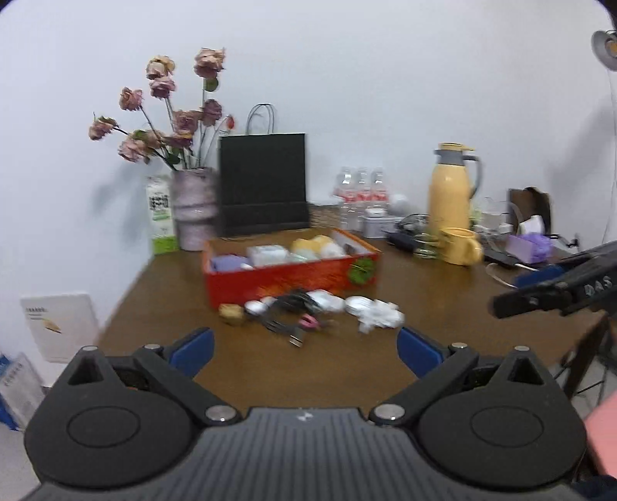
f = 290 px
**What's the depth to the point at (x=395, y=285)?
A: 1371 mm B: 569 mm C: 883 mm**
B: 569 mm

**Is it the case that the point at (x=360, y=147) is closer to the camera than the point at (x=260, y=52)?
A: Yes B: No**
B: No

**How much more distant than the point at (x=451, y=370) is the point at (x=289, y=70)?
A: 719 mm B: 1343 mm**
A: 719 mm

